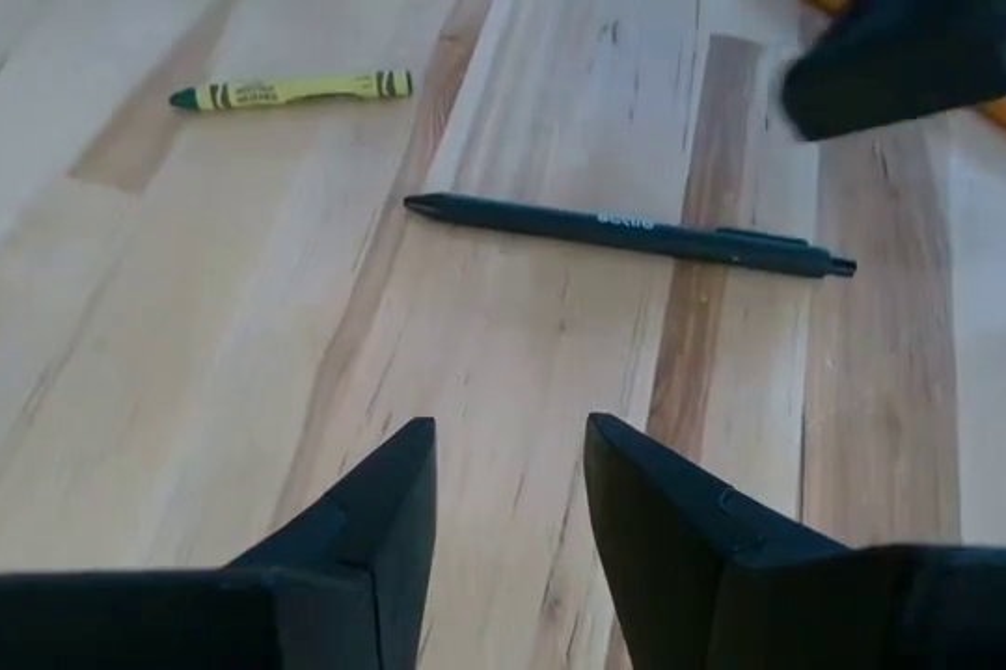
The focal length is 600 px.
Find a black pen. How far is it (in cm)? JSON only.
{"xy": [626, 235], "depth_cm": 19.5}
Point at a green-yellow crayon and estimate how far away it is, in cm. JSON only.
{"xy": [291, 88], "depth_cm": 22.1}
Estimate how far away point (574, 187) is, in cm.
21.0
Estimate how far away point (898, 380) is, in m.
0.181
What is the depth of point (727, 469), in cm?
17.1
